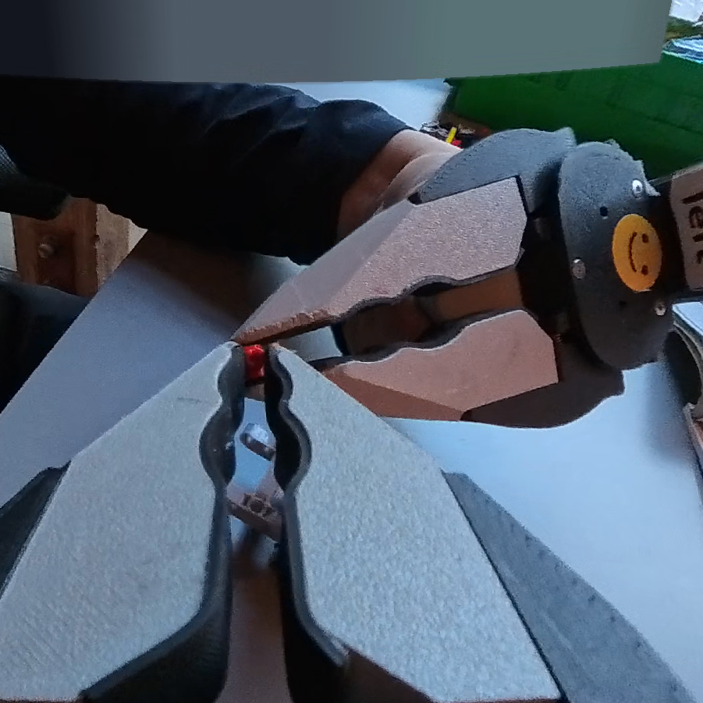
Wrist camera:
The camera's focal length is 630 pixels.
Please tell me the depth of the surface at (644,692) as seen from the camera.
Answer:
Estimated at 6.8 cm.
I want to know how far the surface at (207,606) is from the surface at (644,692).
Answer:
It comes to 4.8 cm.
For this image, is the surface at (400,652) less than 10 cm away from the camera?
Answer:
Yes
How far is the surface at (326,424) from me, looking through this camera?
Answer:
It's about 10.7 cm away.
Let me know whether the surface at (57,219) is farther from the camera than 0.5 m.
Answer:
Yes
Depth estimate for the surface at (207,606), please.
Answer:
Around 7.0 cm.
